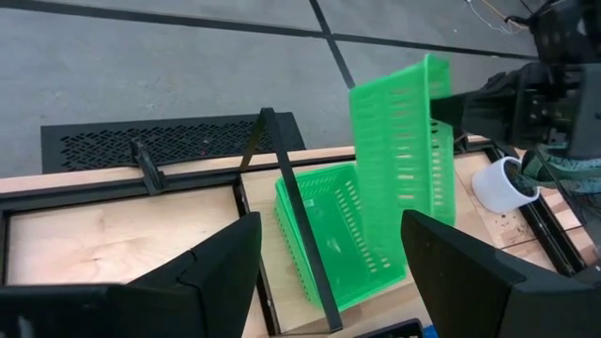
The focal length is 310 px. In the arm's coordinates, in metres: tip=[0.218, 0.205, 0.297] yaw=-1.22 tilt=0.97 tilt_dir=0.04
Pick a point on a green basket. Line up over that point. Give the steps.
Green basket: at (363, 271)
Going straight down, the gripper lands at: (206, 318)
Error right in the image ≈ 0.173 m
Error up in the image ≈ 0.053 m
Image right, in the arm's axes = (cos(yaw), sin(yaw)) = (cos(-1.22), sin(-1.22)) = (0.344, -0.939)
Image up, in the arm's axes = (-sin(yaw), cos(yaw)) = (0.939, 0.344)
Move = error right * image right + error up * image up = 0.173 * (0.344, -0.939) + 0.053 * (0.939, 0.344) = (0.109, -0.144) m
Goal = tip + move = (0.218, 0.205) + (0.109, -0.144) = (0.327, 0.061) m
Length of the move = sqrt(0.109^2 + (-0.144)^2) = 0.181 m
Already lined up (within 0.02 m)? 0.181 >= 0.02, so no
